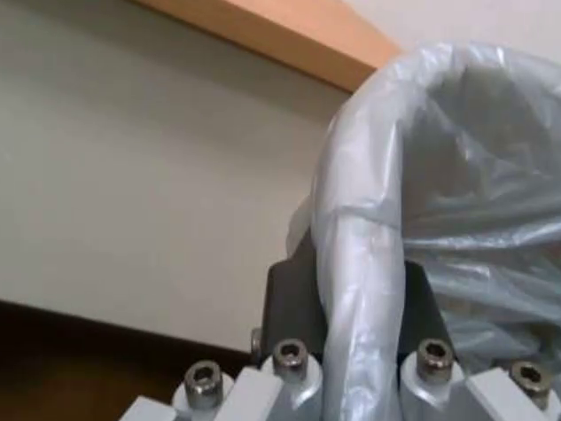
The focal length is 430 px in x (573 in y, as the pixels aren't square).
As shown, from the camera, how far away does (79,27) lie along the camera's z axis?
0.20m

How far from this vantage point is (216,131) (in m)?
0.22

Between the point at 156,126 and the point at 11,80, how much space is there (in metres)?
0.06

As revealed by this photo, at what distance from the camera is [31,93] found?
203mm

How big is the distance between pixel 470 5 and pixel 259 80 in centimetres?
45.0

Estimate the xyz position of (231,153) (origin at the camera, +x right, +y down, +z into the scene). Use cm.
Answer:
(-2.5, -2.2, 22.7)

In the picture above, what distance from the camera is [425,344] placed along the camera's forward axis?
0.10 metres

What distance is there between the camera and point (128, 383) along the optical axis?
50.9cm

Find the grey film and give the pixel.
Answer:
[361, 325]

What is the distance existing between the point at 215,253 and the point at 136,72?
84mm

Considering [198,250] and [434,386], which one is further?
[198,250]

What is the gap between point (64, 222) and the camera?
22.7 cm

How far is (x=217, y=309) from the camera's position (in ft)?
0.86

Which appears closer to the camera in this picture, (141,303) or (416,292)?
(416,292)

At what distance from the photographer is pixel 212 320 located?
0.26m

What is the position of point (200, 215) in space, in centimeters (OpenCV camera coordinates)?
(-4.3, 0.2, 23.7)

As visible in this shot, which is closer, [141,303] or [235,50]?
[235,50]

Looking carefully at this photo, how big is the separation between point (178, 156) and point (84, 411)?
34.5 centimetres
